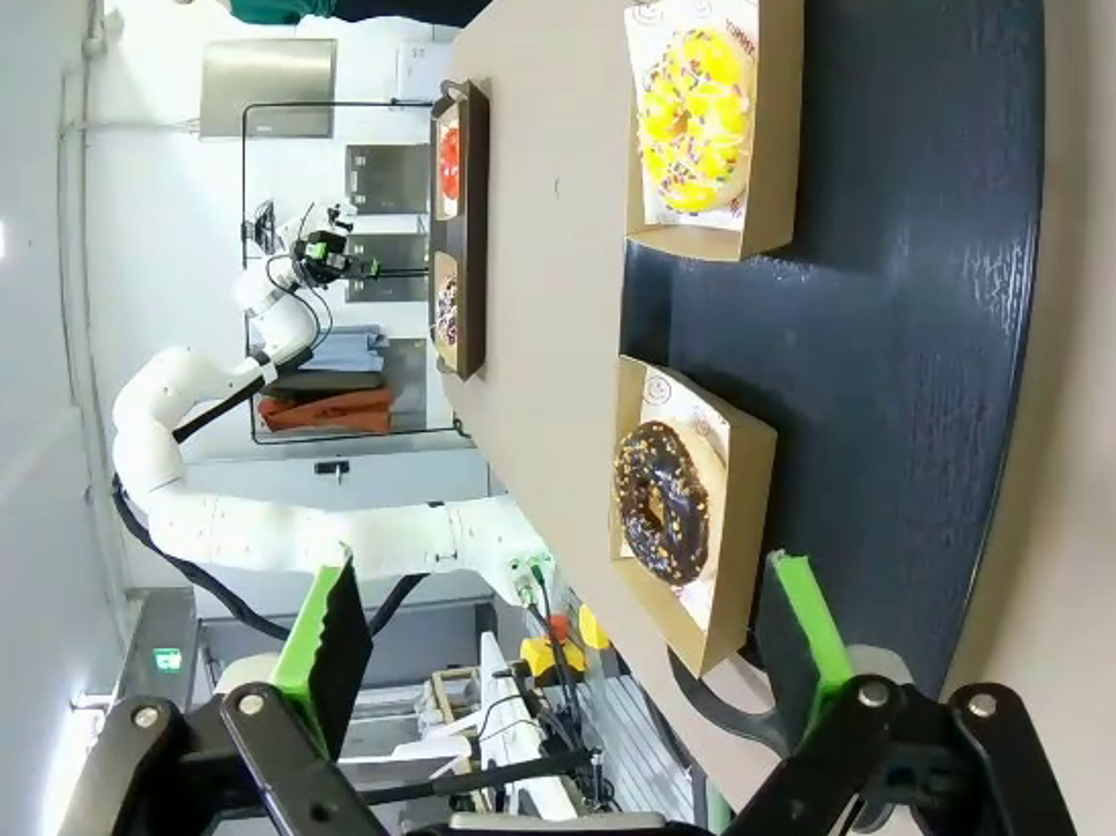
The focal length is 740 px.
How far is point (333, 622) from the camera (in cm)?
11.6
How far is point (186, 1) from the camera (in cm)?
252.4
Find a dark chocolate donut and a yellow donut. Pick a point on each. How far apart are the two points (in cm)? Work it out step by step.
Dark chocolate donut: at (664, 496), depth: about 38.4 cm
Yellow donut: at (692, 117), depth: about 33.4 cm
Gap across the image: about 18.7 cm
Depth gap = 38.4 - 33.4 = 5.0 cm
Distance = sqrt(gap across the image^2 + depth gap^2) = sqrt(18.7^2 + 5.0^2) = 19.4 cm
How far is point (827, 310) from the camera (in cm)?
30.4
